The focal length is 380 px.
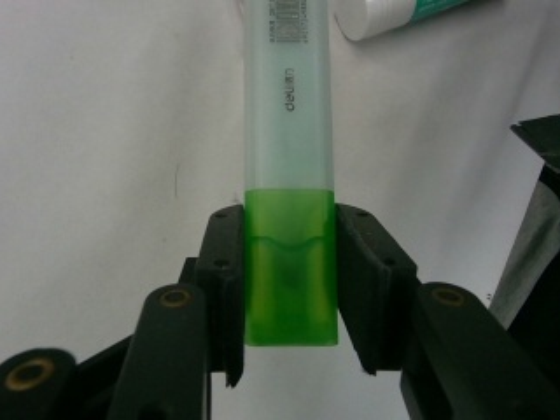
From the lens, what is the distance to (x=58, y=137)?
0.15 metres

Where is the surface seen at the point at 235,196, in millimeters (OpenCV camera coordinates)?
(-20, -6, 167)

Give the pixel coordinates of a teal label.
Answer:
(434, 6)

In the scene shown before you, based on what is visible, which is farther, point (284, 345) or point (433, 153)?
point (433, 153)

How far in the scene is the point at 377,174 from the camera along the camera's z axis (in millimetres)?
182

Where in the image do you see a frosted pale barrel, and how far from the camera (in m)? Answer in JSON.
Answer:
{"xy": [289, 132], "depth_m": 0.089}

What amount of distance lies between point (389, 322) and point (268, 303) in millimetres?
26

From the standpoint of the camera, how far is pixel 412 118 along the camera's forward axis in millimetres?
191

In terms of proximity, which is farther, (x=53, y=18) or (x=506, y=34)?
(x=506, y=34)

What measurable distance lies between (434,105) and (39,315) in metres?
0.20

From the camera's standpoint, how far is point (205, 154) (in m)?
0.17

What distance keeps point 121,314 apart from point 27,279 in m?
0.04

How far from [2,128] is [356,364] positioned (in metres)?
0.18

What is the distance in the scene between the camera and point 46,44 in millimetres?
159

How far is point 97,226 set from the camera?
15.3 centimetres

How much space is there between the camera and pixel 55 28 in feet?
0.53

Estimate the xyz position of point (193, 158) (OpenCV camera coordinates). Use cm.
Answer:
(-3.8, -2.3, 16.6)

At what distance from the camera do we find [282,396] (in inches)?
6.24

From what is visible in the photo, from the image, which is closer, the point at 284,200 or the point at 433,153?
the point at 284,200
